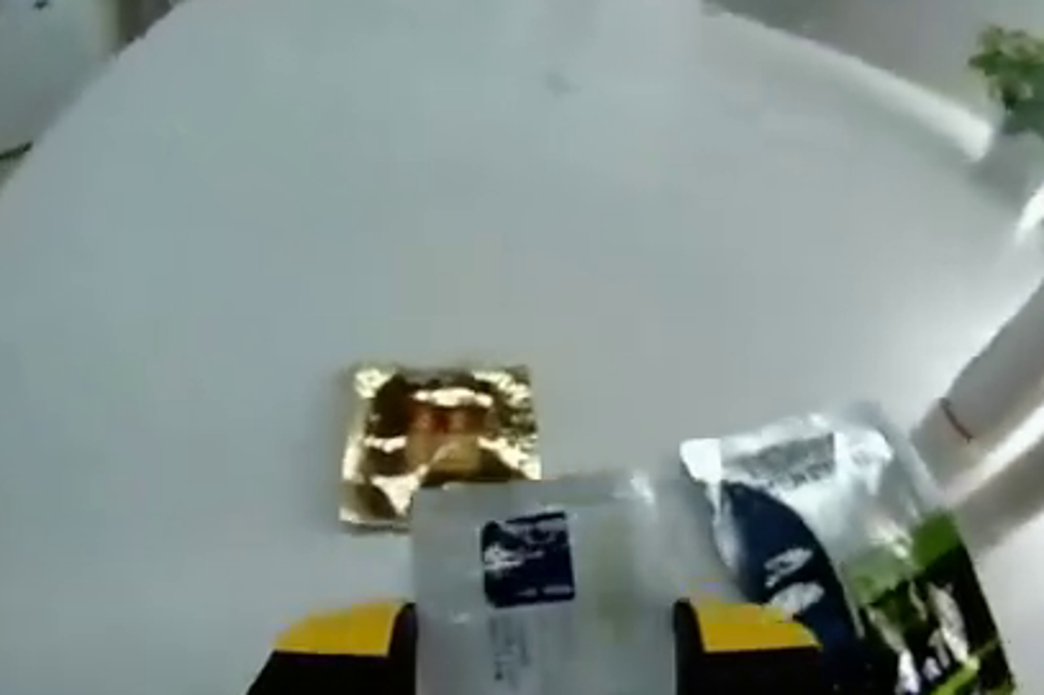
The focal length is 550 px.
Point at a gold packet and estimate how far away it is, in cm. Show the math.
Pixel: (427, 427)
Edge pixels: (345, 446), (534, 446)
Size in the image = 534 − 345 = 189 px
Real size ≈ 6.3 cm
Depth = focal length × real size / size in the image = 550 × 6.3 / 189 = 18.3 cm
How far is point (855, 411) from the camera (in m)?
0.215
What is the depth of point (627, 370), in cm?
21.1
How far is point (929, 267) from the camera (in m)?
0.330
